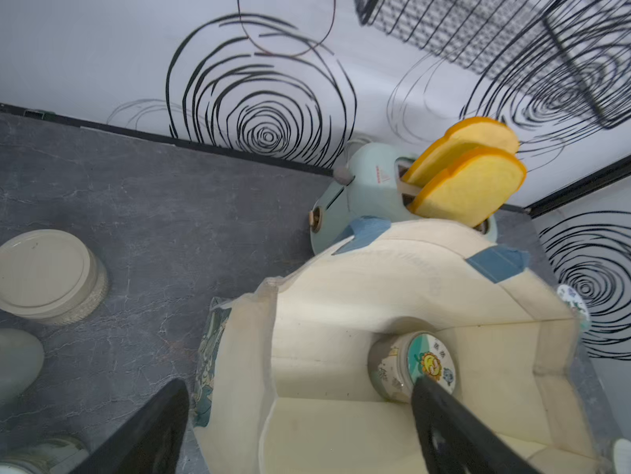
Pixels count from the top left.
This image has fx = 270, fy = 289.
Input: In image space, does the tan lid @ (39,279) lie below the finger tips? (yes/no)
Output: no
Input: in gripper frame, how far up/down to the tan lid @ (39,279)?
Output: 55 mm down
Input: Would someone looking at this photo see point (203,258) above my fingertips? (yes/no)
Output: yes
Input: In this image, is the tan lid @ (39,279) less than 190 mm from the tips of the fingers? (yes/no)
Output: no
